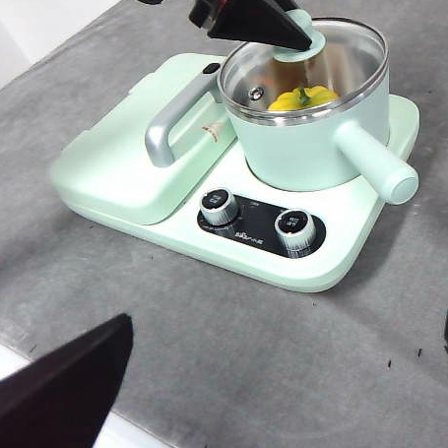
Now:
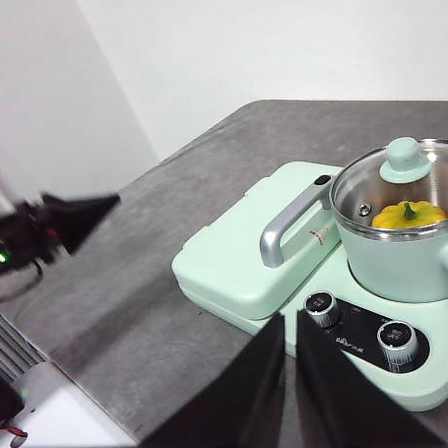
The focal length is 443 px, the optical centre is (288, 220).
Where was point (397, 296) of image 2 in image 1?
[294, 186]
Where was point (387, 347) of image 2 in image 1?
[285, 234]
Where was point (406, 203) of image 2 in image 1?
[301, 89]
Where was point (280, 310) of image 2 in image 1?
[175, 212]
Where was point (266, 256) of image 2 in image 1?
[154, 155]
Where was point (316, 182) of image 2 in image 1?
[205, 71]
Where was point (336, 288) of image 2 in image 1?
[233, 184]
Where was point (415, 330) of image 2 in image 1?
[311, 216]
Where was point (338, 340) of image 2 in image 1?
[237, 234]
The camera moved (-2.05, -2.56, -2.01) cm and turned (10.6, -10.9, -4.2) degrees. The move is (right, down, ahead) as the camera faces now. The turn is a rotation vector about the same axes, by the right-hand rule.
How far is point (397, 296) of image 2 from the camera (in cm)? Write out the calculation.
Match in image 1: (294, 186)
Lens distortion: small
Without the rotation = (294, 186) rotated by (-10.6, 10.9, 4.2) degrees = (379, 272)
Disparity in y = 272 - 296 = -24 px
Pixels from centre = 272 - 220 = 52 px
Depth = (focal length × move down - pixels from centre × move ahead) / disparity = (443 × (-2.56) - 52 × (-2.01)) / (-24) = (-1134.08 - (-104.52)) / (-24) = -1029.56 / (-24) = 42.9 cm
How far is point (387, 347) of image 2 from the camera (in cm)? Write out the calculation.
Match in image 1: (285, 234)
Lens distortion: small
Without the rotation = (285, 234) rotated by (-10.6, 10.9, 4.2) degrees = (367, 322)
Disparity in y = 322 - 347 = -25 px
Pixels from centre = 322 - 220 = 102 px
Depth = (focal length × move down - pixels from centre × move ahead) / disparity = (443 × (-2.56) - 102 × (-2.01)) / (-25) = (-1134.08 - (-205.02)) / (-25) = -929.06 / (-25) = 37.2 cm
